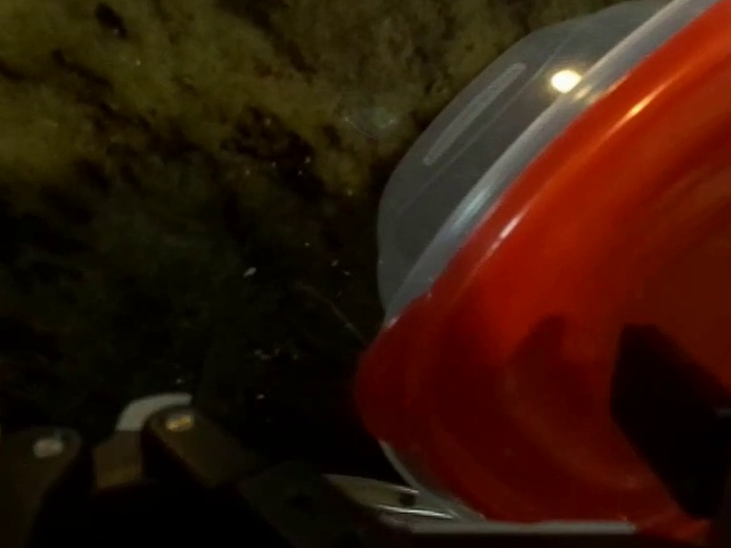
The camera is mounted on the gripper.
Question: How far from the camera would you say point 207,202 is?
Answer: roughly 235 mm

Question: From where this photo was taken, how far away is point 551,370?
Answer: roughly 194 mm

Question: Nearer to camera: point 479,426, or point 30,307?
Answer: point 479,426

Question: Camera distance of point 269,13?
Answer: roughly 213 mm

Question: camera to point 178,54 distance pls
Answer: roughly 209 mm

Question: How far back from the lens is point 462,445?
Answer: roughly 190 mm

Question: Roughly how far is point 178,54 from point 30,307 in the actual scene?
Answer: roughly 92 mm

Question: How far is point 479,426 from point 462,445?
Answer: roughly 6 mm

